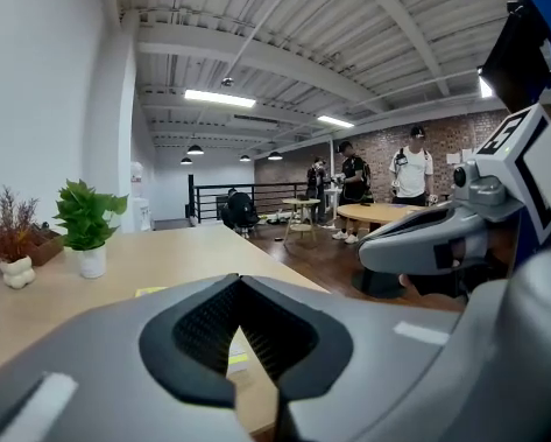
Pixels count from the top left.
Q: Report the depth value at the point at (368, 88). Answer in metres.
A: ~3.090 m
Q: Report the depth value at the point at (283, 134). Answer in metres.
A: ~5.080 m
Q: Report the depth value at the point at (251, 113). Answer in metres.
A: ~3.813 m
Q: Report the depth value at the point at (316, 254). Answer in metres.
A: ~2.554 m
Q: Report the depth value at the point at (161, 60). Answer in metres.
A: ~1.602 m
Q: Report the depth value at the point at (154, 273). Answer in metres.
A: ~0.447 m
